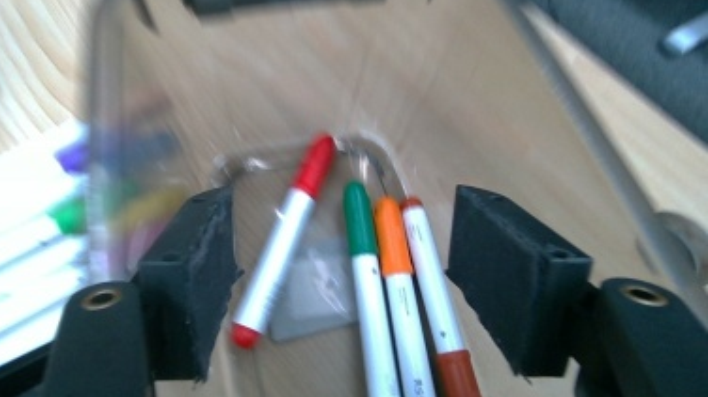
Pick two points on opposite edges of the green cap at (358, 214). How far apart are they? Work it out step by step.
True size: about 4.3 cm
Endpoints: (354, 181), (363, 252)
Size in the image = sqrt((363 - 354)^2 + (252 - 181)^2) = 72 px
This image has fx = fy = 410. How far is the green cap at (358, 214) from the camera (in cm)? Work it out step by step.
Distance from the camera = focal length * true size / size in the image = 410 * 4.3 / 72 = 24.5 cm
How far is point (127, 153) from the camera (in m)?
0.131
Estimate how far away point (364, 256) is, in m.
0.224
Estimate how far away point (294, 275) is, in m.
0.236
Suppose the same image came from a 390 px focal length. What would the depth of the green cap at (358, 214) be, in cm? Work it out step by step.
Distance from the camera = focal length * true size / size in the image = 390 * 4.3 / 72 = 23.3 cm
